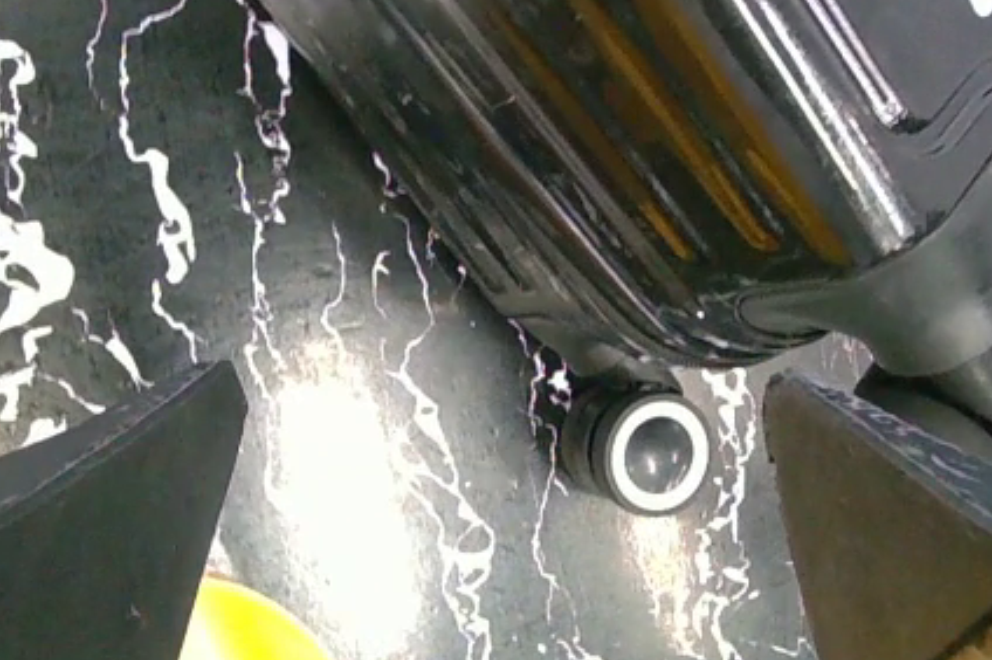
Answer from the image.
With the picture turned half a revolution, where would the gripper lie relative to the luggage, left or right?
Right.
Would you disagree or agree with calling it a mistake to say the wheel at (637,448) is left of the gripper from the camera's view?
Agree.
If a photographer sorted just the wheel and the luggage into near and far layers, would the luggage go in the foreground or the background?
The foreground.
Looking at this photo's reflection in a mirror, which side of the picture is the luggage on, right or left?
Left.
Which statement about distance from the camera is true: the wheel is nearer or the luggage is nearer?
The luggage is nearer.
